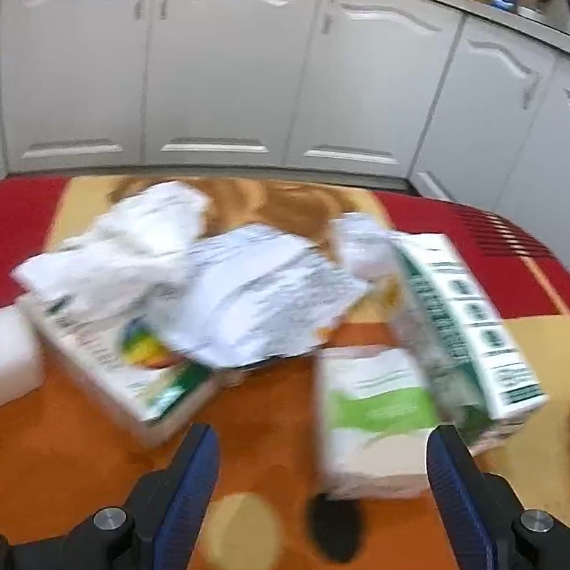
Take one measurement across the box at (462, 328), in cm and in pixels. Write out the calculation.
Actual size ≈ 4.8 cm
Endpoints: (417, 356), (496, 309)
Size in pixels = √((496 - 417)² + (356 - 309)²) = 92 px
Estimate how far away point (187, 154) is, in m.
1.257
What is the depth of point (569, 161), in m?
0.855
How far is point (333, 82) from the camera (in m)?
1.200
